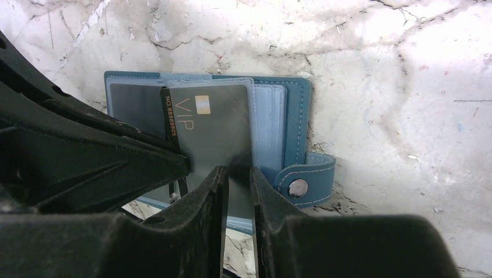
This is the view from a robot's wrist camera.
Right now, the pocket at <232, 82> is 5.2 cm from the gripper tips.
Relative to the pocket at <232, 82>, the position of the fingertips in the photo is lower.
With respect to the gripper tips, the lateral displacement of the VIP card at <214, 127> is 1.4 cm to the left.
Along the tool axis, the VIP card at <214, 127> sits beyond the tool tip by 2.0 cm.
